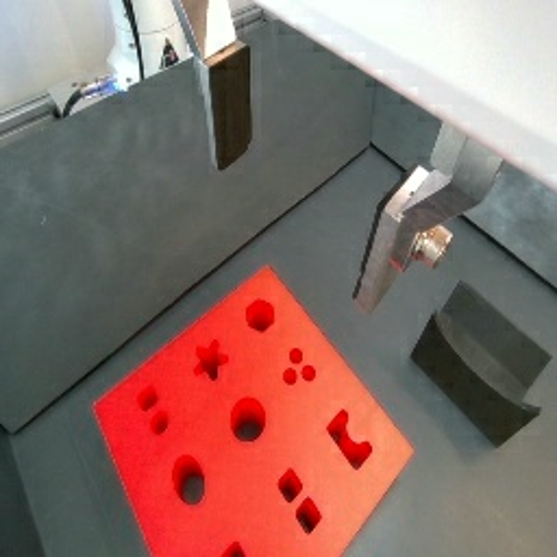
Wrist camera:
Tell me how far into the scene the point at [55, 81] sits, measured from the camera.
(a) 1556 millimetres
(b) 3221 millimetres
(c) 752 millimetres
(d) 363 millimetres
c
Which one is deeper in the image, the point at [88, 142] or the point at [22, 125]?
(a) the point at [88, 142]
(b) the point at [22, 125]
b
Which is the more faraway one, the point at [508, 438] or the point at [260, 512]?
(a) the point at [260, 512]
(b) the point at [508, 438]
b
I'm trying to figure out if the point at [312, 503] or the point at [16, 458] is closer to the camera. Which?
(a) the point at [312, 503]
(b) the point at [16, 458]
a
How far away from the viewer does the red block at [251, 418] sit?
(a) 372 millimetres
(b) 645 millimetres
a
